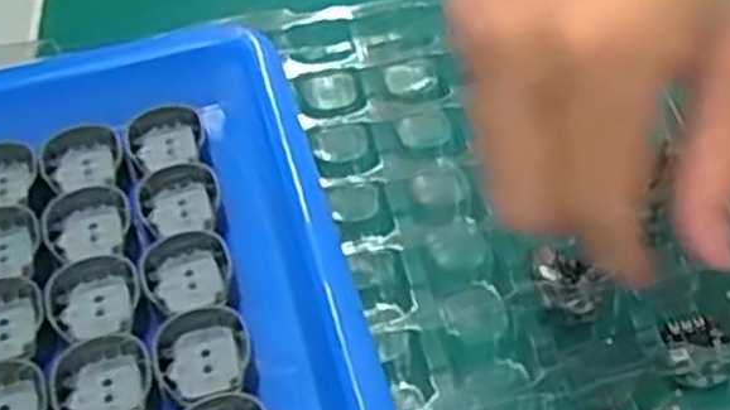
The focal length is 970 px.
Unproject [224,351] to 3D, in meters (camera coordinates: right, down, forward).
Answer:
(-0.038, 0.040, 0.271)

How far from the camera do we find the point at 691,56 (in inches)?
8.20

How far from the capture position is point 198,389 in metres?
0.264

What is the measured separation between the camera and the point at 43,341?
280 mm

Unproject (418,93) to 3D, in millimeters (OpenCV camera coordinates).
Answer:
(23, -45, 394)

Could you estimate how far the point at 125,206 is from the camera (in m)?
0.311

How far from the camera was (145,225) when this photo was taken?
307mm

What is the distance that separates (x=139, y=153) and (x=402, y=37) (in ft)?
0.437

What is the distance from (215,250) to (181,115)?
0.202 feet

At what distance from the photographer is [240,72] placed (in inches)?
13.63

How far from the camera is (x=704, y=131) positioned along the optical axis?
220 millimetres

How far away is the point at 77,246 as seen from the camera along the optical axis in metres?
0.304

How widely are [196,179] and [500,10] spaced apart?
133 millimetres

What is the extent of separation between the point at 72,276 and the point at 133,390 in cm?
4.4

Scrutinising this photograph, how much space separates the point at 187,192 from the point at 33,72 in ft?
0.234

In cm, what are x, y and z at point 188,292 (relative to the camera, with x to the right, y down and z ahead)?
(-5.0, 2.5, 28.7)

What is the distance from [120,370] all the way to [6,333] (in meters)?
0.036

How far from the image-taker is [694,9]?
20.8 cm
